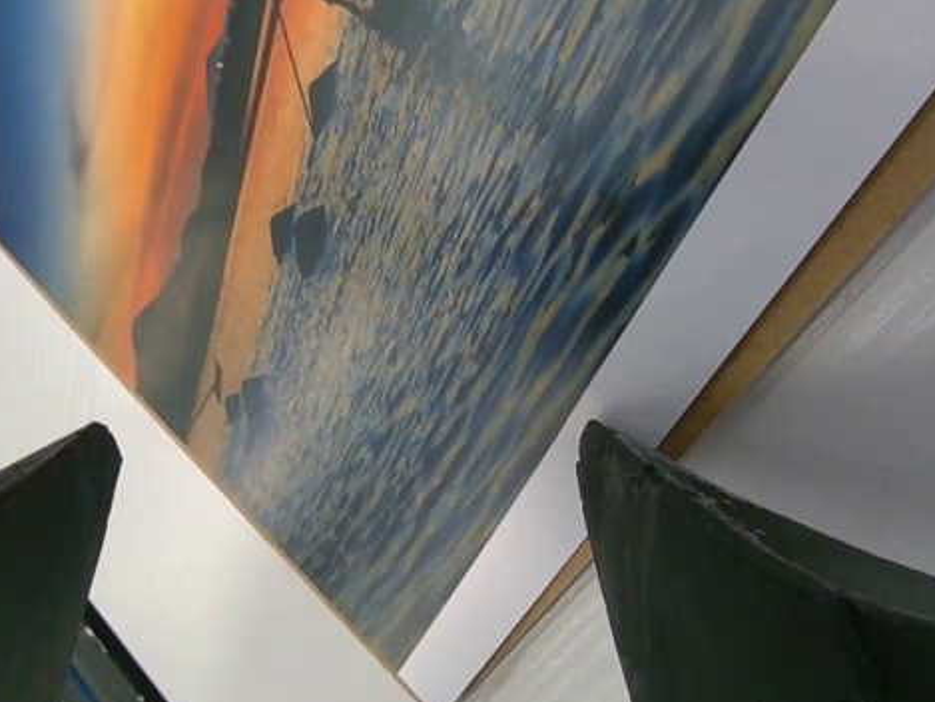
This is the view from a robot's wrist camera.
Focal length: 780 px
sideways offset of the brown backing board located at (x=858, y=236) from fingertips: 3.0 inches to the right.
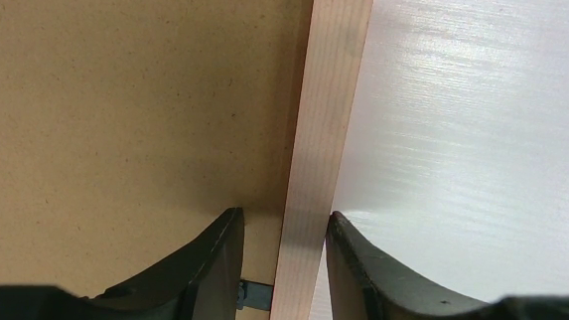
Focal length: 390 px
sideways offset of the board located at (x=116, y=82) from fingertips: 2.2 inches to the left.
